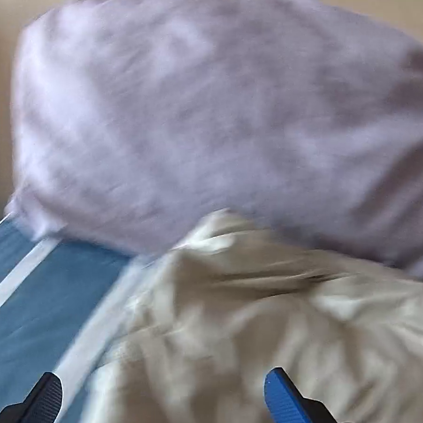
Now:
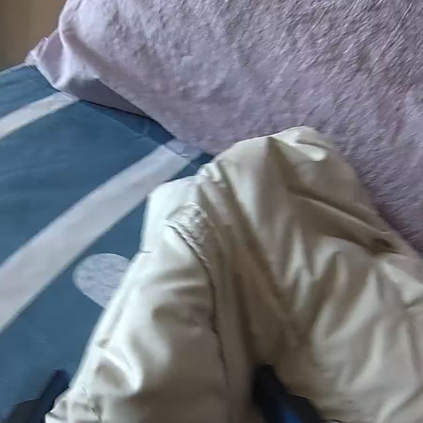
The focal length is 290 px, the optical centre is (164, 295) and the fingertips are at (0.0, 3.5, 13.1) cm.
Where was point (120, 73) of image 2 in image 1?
[79, 216]
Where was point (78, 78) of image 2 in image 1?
[52, 227]
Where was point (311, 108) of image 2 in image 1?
[223, 190]
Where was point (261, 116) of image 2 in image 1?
[189, 212]
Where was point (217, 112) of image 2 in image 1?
[157, 222]
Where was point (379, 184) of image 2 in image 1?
[300, 224]
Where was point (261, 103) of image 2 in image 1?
[186, 202]
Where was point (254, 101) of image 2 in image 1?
[180, 203]
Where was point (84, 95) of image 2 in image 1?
[60, 237]
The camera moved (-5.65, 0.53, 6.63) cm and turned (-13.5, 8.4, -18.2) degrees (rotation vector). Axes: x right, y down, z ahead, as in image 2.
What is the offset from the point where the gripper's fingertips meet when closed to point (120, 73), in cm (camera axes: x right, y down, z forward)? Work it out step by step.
Match in image 1: (79, 216)
Lens distortion: too large to triangulate
Depth ≈ 19.6 cm
Right of the camera ≈ -3.8 cm
Down from the camera ≈ -19.3 cm
From the fingertips = (right, down, depth) − fingertips = (-3.8, -19.3, 19.6) − (0.0, 3.5, 13.1) = (-3.8, -22.8, 6.5) cm
Would closing now pinch that exact spot? no
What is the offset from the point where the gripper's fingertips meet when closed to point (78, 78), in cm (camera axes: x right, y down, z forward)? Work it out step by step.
Match in image 1: (52, 227)
Lens distortion: too large to triangulate
Depth ≈ 19.7 cm
Right of the camera ≈ -7.7 cm
Down from the camera ≈ -19.5 cm
From the fingertips = (right, down, depth) − fingertips = (-7.7, -19.5, 19.7) − (0.0, 3.5, 13.1) = (-7.7, -23.0, 6.6) cm
Would closing now pinch that exact spot? no
